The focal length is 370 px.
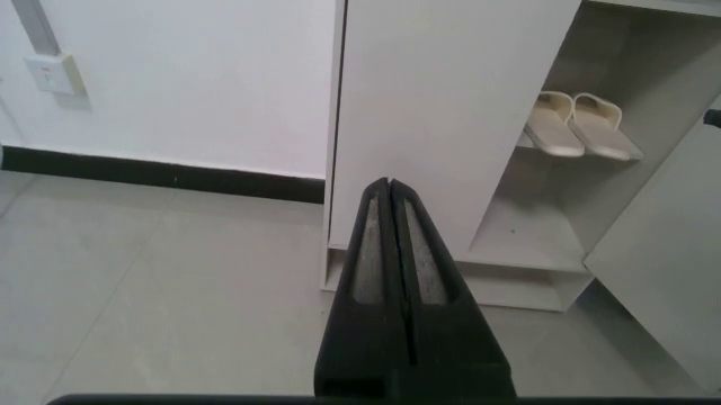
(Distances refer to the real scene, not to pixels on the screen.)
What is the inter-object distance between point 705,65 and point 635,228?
26.5 centimetres

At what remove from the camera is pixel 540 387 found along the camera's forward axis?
0.696 m

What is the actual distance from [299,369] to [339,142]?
428 mm

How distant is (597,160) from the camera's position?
0.721m

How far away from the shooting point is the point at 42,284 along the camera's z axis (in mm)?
737

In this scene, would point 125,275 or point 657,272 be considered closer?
point 657,272

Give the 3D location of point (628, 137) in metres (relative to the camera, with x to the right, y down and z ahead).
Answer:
(0.495, -0.126, 0.650)

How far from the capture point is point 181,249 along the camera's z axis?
829 mm

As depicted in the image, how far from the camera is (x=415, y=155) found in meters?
0.557

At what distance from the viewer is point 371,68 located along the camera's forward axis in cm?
46.8

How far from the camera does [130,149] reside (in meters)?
0.898

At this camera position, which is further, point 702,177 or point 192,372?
point 192,372

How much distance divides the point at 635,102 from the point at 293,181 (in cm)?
73.6

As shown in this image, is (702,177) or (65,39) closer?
(702,177)

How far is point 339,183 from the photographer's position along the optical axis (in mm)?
593

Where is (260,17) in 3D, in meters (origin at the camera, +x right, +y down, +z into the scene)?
(-0.185, -0.371, 0.708)

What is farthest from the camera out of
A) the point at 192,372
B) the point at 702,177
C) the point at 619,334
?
the point at 619,334

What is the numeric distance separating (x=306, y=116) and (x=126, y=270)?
51.5 cm

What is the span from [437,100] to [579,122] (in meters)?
0.346

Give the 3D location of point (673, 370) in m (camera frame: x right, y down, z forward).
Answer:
(0.666, 0.344, 0.748)

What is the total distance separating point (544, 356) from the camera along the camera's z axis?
74.9 centimetres

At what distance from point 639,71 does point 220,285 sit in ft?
2.981

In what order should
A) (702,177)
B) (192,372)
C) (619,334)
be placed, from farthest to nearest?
(619,334) > (192,372) > (702,177)
